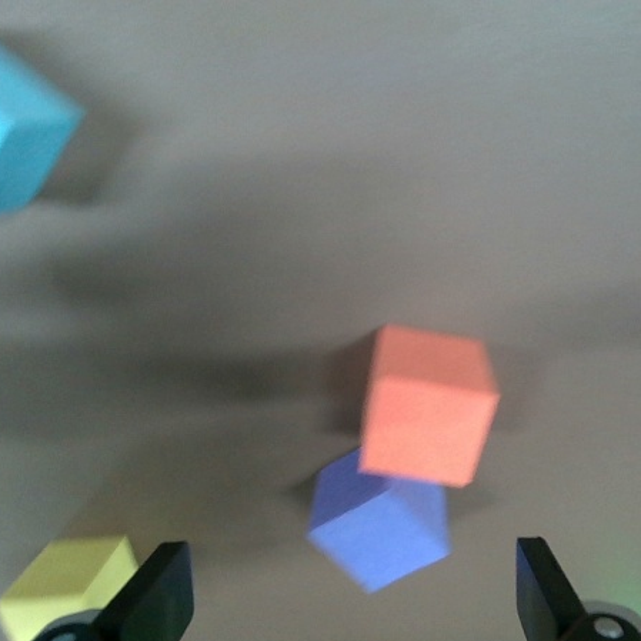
Which direction, right or left, would the yellow block at 73,577 need to go to end up on the other side of the orange block at 433,389 as seen by the camera?
1. left
2. right
2
From the camera's view, which side of the yellow block at 73,577 faces away from the light blue block at 379,527, right or left, so a sideways reach there won't hit the light blue block at 379,527?
1. left
2. right
1
Suppose a robot must pull the orange block at 433,389, not push it, so it ends up further off-centre in the image. Which side of the orange block at 433,389 should the gripper hold, left or right?
1. right
2. left
1
